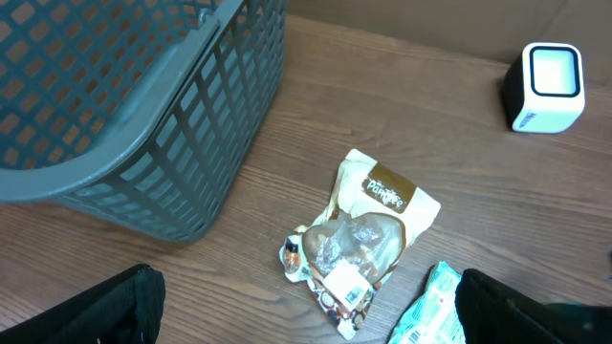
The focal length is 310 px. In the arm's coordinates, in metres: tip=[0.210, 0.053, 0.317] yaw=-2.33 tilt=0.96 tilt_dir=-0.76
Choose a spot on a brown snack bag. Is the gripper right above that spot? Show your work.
Brown snack bag: at (368, 234)
Where the gripper would land: (303, 329)
Gap right in the picture ≈ 0.084 m
Gap up in the picture ≈ 0.111 m
Picture right, in the arm's axes = (cos(yaw), sin(yaw)) = (cos(-2.33), sin(-2.33)) = (-0.688, -0.725)
Picture up, in the arm's axes = (-sin(yaw), cos(yaw)) = (0.725, -0.688)
Move = gap right × picture right + gap up × picture up = 0.084 × (-0.688, -0.725) + 0.111 × (0.725, -0.688) = (0.023, -0.137) m
Goal = tip + move = (0.210, 0.053) + (0.023, -0.137) = (0.233, -0.084) m
Distance to move = √(0.023² + (-0.137)²) = 0.139 m
Lined up (within 0.02 m)? 0.139 ≥ 0.02, so no
